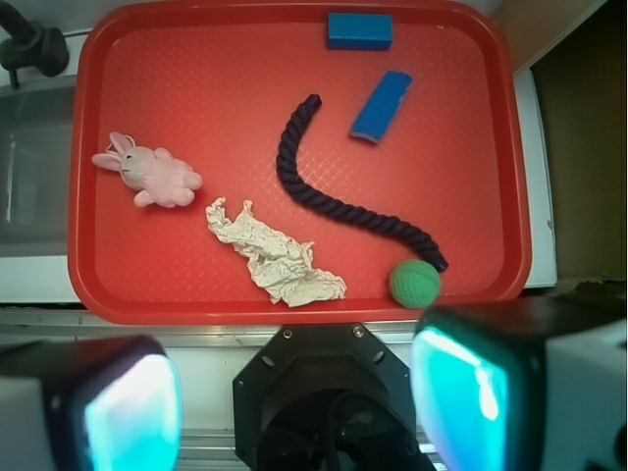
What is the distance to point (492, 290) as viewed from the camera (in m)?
0.283

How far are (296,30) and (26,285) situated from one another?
349 millimetres

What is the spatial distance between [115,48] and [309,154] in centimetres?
21.7

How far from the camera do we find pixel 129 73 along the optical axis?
29.4 centimetres

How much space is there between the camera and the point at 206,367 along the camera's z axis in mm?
278

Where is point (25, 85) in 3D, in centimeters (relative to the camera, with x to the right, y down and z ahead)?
(-27.4, -15.5, 29.4)

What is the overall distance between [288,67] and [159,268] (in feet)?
0.717

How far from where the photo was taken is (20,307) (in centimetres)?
28.2

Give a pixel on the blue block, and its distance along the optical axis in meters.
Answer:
[360, 30], 0.291 meters

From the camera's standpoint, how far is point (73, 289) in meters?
0.282

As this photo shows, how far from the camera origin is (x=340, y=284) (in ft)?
0.904

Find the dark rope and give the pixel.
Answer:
[331, 206]

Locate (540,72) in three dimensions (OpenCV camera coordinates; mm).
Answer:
(247, -171, 304)

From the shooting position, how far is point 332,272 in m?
0.283

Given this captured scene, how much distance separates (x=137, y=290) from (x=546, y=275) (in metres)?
0.381

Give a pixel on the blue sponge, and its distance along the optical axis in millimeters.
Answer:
[382,107], 279 millimeters

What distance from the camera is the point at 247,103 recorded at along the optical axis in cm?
29.4
